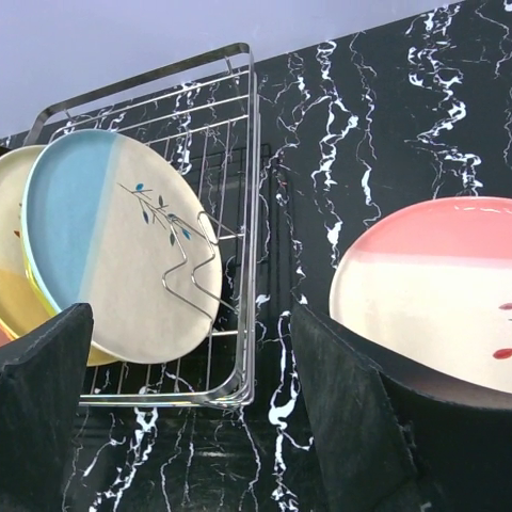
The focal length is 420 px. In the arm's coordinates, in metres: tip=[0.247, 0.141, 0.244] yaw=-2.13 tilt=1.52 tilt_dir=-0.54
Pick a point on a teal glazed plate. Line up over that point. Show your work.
Teal glazed plate: pixel (111, 219)
Where the gripper would land: (315, 452)
Gap right in the image ≈ -0.111 m
Gap up in the image ≈ 0.162 m
Image right, in the arm's axes = (cos(yaw), sin(yaw)) = (cos(-2.13), sin(-2.13)) = (-0.531, -0.848)
Image up, in the arm's axes = (-sin(yaw), cos(yaw)) = (0.848, -0.531)
Move = gap right × image right + gap up × image up = -0.111 × (-0.531, -0.848) + 0.162 × (0.848, -0.531) = (0.196, 0.008) m
Target = tip + move = (0.247, 0.141) + (0.196, 0.008) = (0.443, 0.149) m
Distance to move = √(0.196² + 0.008²) = 0.196 m
Already lined up (within 0.02 m)? 0.196 ≥ 0.02, so no
